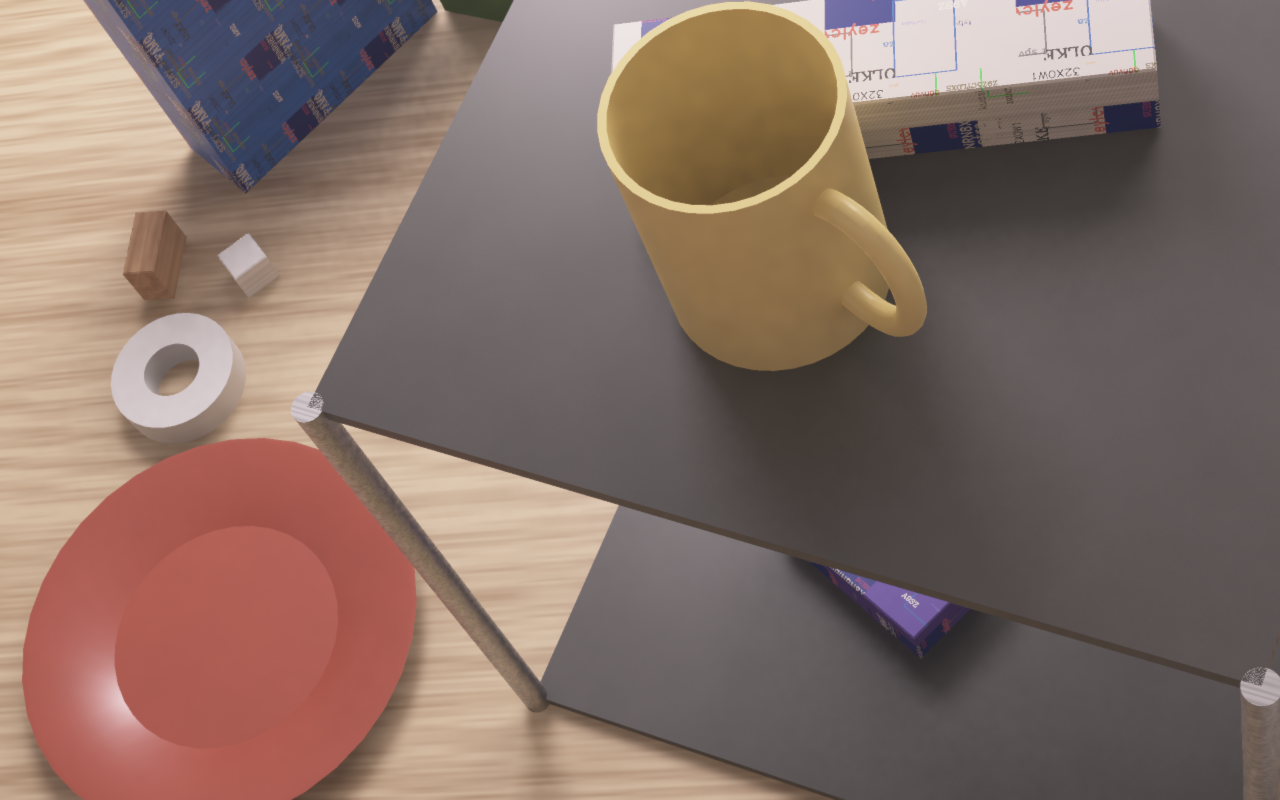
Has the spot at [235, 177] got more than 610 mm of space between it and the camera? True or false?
True.
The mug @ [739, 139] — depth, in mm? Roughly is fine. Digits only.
812
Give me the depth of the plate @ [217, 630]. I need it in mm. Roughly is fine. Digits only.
1163
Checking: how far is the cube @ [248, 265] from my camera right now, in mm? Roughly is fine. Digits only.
1245
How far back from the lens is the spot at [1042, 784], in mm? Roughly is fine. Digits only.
1021
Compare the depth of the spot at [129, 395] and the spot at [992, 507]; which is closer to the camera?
spot at [992, 507]
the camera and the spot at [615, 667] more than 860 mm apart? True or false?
True.
